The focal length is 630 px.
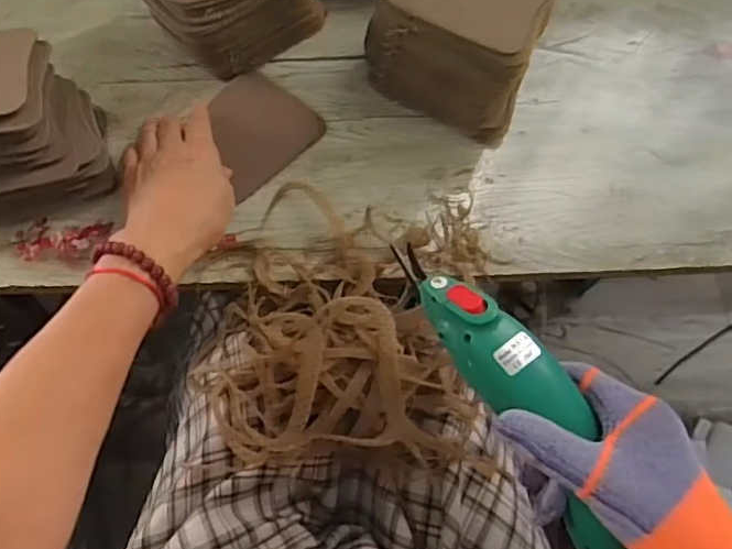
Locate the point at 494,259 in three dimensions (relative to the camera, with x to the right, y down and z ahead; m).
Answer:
(0.099, -0.013, 0.496)

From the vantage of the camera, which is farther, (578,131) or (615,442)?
(578,131)

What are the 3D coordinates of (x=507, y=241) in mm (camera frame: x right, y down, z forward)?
(111, -28, 505)

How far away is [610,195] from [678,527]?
0.275 meters

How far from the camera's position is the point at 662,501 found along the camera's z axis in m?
0.318

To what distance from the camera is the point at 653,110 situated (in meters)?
0.569

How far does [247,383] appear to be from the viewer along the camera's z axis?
0.448 meters

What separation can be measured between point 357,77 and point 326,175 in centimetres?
10.8

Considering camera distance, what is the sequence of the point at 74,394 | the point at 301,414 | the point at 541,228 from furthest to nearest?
the point at 541,228
the point at 301,414
the point at 74,394

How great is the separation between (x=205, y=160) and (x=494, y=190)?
23.8cm

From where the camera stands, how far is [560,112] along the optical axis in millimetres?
568

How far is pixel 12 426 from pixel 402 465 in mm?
261

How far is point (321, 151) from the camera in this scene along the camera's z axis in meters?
0.520

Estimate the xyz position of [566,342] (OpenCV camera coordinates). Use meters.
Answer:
(0.325, 0.108, 1.064)

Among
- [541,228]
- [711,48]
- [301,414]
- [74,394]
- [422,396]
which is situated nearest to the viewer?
[74,394]

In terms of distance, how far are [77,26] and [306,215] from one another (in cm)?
28.5

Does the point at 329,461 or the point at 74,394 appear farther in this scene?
the point at 329,461

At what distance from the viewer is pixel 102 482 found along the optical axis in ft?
2.882

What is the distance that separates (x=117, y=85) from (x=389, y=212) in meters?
0.265

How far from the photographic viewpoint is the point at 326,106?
1.759 feet

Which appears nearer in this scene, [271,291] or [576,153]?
[271,291]

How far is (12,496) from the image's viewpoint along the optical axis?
0.284 m

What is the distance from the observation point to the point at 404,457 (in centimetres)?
45.3
